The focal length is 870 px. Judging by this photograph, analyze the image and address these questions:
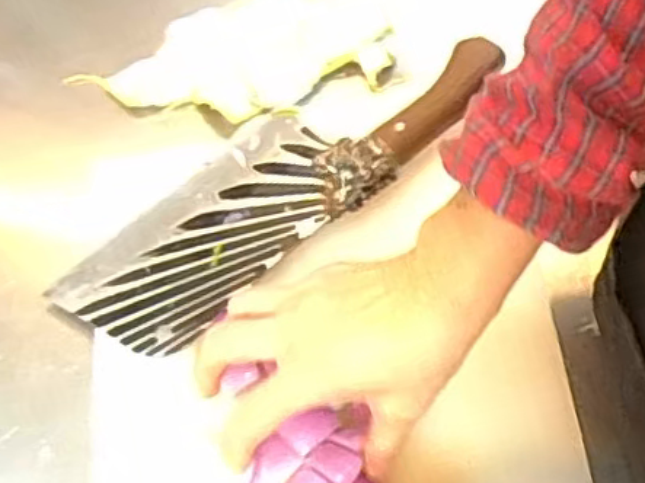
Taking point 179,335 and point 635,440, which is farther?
point 179,335

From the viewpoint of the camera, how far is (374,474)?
0.456 metres

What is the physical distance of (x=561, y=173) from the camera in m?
0.349

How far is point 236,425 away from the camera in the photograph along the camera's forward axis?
0.424 m

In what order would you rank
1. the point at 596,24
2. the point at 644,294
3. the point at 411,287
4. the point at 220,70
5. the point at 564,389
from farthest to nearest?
the point at 220,70 → the point at 564,389 → the point at 411,287 → the point at 644,294 → the point at 596,24

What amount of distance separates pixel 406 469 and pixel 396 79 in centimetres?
27.4

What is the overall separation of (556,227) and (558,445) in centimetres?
15.7

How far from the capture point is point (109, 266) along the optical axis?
531 mm

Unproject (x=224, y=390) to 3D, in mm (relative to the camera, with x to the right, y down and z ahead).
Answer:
(-51, 79, 460)

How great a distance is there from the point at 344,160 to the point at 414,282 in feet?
0.500

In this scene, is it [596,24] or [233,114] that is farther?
[233,114]

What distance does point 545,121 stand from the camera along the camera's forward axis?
1.150 feet

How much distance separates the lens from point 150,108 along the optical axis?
59.5 centimetres

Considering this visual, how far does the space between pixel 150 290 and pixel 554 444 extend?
0.811 ft

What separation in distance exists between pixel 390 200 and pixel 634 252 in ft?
0.597

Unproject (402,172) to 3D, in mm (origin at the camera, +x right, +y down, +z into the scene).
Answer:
(49, -43, 533)

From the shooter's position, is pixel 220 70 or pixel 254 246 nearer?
pixel 254 246

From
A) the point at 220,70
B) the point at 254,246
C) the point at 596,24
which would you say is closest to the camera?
the point at 596,24

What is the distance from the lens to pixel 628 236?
0.381 meters

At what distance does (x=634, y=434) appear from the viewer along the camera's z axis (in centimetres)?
38.3

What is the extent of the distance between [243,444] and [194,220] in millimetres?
162

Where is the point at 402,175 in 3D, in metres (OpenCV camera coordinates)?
(0.049, -0.041, 0.533)

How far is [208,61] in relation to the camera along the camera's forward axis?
1.900 feet
